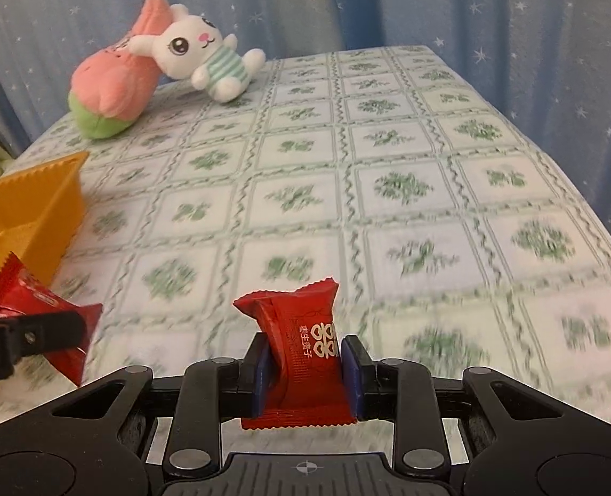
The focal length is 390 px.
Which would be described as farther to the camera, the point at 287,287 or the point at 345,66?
the point at 345,66

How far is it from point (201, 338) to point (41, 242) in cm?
19.0

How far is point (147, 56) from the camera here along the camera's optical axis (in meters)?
0.521

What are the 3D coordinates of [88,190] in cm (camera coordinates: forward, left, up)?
(45.2, 27.6, 7.3)

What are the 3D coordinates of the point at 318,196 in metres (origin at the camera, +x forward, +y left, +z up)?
(0.363, -0.012, 0.047)

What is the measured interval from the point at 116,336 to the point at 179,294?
0.061 meters

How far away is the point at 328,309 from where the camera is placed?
0.143m

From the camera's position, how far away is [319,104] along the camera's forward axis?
509mm

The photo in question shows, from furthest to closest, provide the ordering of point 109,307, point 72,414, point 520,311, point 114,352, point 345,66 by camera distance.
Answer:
point 345,66
point 109,307
point 114,352
point 520,311
point 72,414

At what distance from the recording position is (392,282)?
0.277 metres

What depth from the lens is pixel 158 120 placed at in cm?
58.0

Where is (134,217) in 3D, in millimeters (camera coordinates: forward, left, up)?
(390, 179, 32)

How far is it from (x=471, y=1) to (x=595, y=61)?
279mm

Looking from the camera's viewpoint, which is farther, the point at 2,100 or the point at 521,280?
the point at 2,100

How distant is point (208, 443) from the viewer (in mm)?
62

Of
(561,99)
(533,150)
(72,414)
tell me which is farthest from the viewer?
(561,99)

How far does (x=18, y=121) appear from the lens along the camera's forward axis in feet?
3.767

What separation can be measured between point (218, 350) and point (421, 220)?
7.45 inches

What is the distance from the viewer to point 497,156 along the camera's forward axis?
1.198ft

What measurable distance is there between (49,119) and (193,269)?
1.217 m

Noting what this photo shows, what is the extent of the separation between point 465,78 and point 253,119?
1.676 ft

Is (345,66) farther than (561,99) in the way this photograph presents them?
No

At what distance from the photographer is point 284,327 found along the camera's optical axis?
13.4 centimetres
